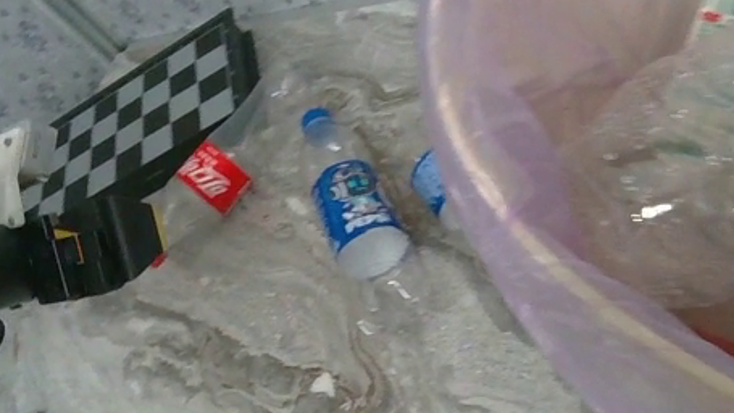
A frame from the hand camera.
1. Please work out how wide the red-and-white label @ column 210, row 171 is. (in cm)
That'd be about 6.2 cm.
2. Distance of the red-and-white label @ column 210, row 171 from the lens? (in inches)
Its depth is about 23.8 in.
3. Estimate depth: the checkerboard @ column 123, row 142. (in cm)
The depth is 72.1 cm.
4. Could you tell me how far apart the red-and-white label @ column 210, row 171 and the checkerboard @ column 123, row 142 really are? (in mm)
The distance is about 174 mm.
